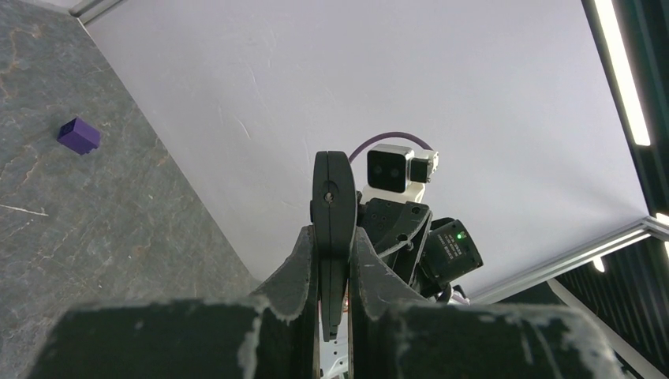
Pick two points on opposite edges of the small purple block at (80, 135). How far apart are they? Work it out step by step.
Real size: about 4.3 cm
Edge pixels: (72, 148), (88, 124)
Apparent size = sqrt((88 - 72)^2 + (148 - 124)^2) = 29 px
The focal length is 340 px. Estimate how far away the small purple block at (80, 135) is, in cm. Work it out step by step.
Distance from the camera = focal length * real size / apparent size = 340 * 4.3 / 29 = 50.4 cm
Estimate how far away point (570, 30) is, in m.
0.718
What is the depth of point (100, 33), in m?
0.709
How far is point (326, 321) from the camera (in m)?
0.119
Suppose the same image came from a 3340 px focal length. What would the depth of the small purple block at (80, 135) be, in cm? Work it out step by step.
Distance from the camera = focal length * real size / apparent size = 3340 * 4.3 / 29 = 495.2 cm
